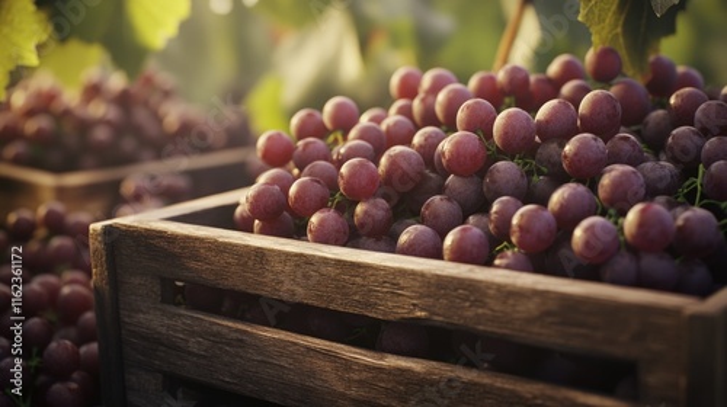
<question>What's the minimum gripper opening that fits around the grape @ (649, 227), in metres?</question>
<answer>~0.020 m</answer>
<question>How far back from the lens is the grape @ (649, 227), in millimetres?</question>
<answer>~465 mm</answer>
